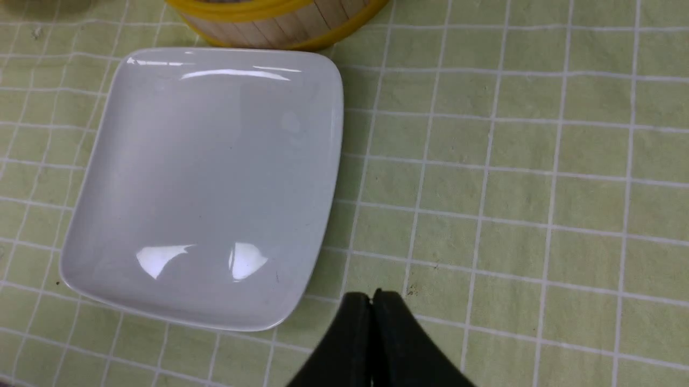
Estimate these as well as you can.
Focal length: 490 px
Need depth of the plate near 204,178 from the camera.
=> approximately 16.9 inches
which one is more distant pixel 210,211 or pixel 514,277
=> pixel 210,211
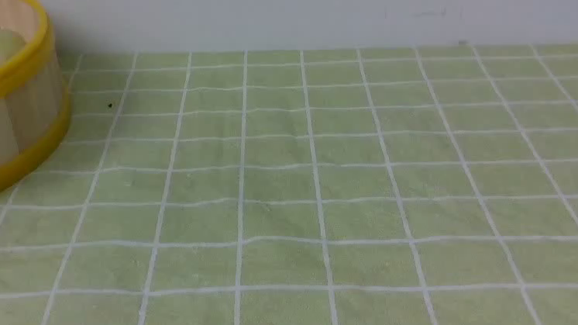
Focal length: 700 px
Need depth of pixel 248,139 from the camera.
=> approximately 19.1 inches
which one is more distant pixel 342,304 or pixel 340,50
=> pixel 340,50
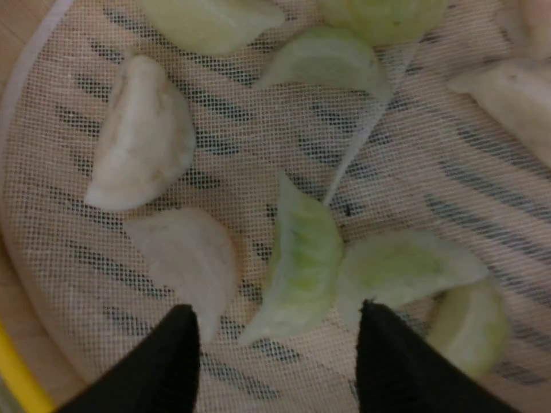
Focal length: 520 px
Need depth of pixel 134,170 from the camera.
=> approximately 6.4 inches
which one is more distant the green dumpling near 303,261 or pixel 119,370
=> the green dumpling near 303,261
